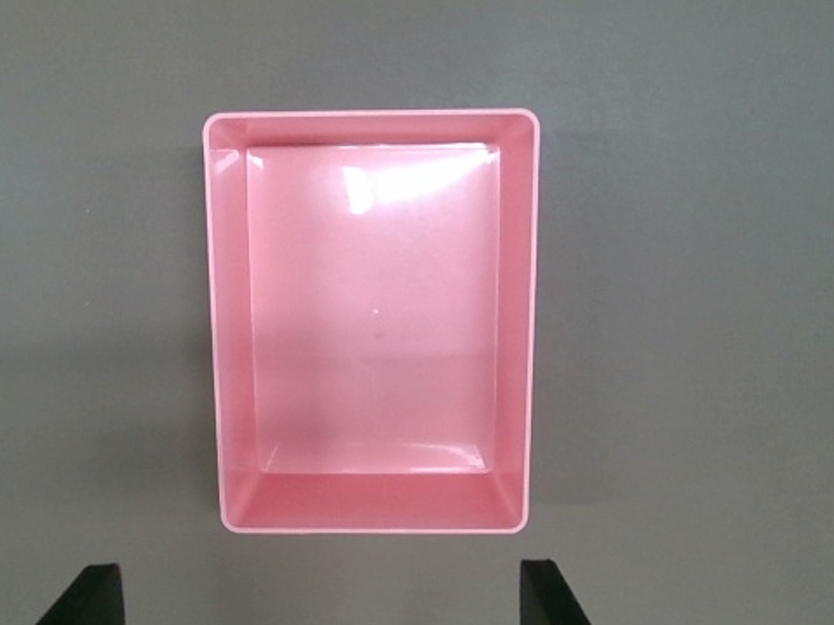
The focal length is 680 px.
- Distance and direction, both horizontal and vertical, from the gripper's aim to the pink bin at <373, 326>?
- Right 2.2 cm, up 1.0 cm
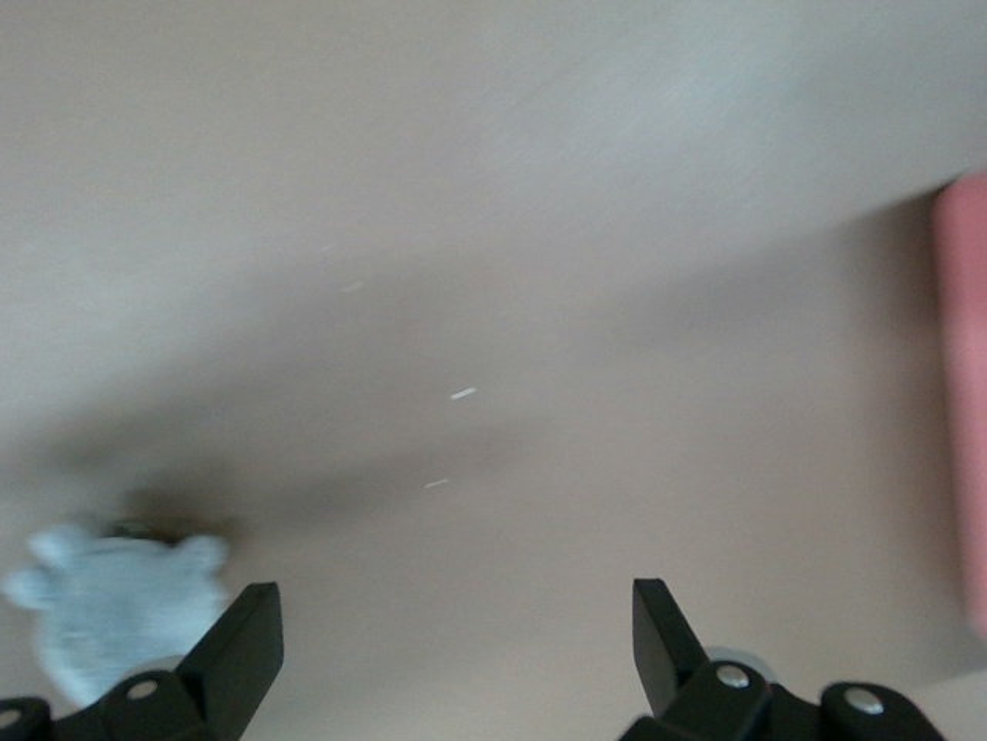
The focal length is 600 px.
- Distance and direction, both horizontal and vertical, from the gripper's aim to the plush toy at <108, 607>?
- Left 20.7 cm, down 9.2 cm
